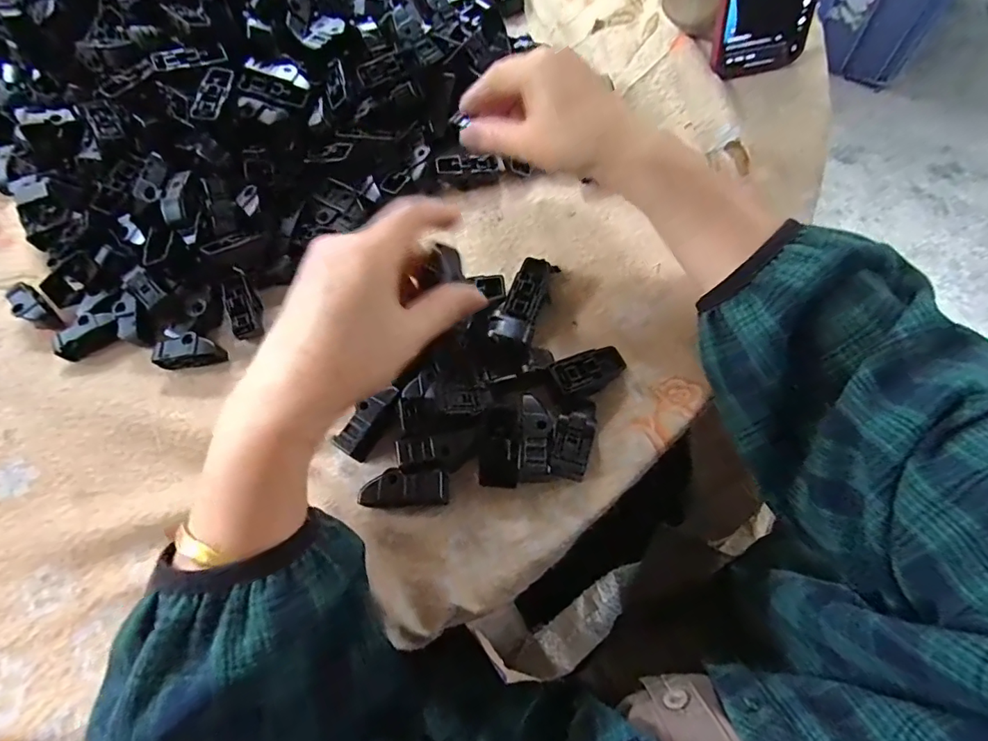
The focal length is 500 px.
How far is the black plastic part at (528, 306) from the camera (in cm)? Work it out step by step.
Endpoints: (539, 258), (507, 339)
Actual size ≈ 5.7 cm
Size in pixels = √((539 - 507)² + (339 - 258)²) = 87 px
Distance from the camera = focal length × actual size / size in pixels = 500 × 5.7 / 87 = 32.8 cm
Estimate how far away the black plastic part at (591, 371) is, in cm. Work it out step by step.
Endpoints: (556, 385), (624, 360)
Actual size ≈ 4.4 cm
Size in pixels = √((624 - 556)² + (385 - 360)²) = 72 px
Distance from the camera = focal length × actual size / size in pixels = 500 × 4.4 / 72 = 30.6 cm
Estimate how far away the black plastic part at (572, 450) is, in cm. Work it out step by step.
Endpoints: (579, 411), (565, 479)
Actual size ≈ 4.0 cm
Size in pixels = √((579 - 565)² + (479 - 411)²) = 69 px
Distance from the camera = focal length × actual size / size in pixels = 500 × 4.0 / 69 = 29.0 cm
